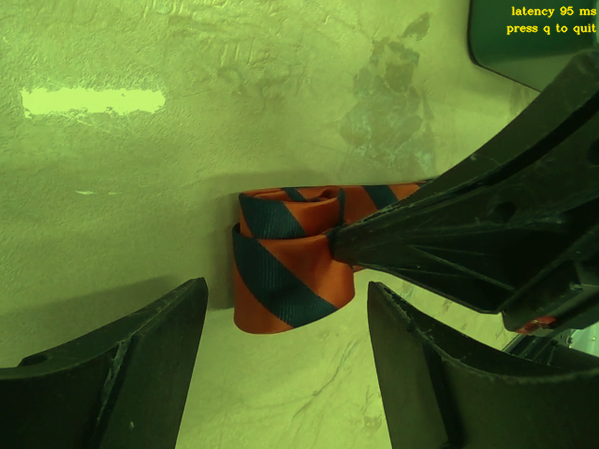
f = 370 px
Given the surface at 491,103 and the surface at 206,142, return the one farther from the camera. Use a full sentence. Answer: Of the surface at 491,103 and the surface at 206,142, the more remote from the camera is the surface at 491,103.
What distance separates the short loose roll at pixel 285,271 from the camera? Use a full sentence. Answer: In this image, the depth of the short loose roll at pixel 285,271 is roughly 15.9 centimetres.
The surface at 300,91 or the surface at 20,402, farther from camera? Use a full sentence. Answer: Of the surface at 300,91 and the surface at 20,402, the camera is farther from the surface at 300,91.
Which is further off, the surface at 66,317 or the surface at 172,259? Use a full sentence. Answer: For the surface at 66,317 versus the surface at 172,259, the deeper object is the surface at 172,259.
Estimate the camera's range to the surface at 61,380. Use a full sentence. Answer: Along the camera's viewing axis, the surface at 61,380 is 5.9 centimetres out.
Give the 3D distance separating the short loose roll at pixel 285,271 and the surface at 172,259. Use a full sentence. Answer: Measured point to point, the short loose roll at pixel 285,271 and the surface at 172,259 are 5.0 centimetres apart.
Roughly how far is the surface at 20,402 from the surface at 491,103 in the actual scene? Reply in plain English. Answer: Straight-line distance, the surface at 20,402 to the surface at 491,103: 36.7 centimetres.
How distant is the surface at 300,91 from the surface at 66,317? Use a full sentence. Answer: In the real scene, the surface at 66,317 and the surface at 300,91 are separated by 14.6 centimetres, point to point.
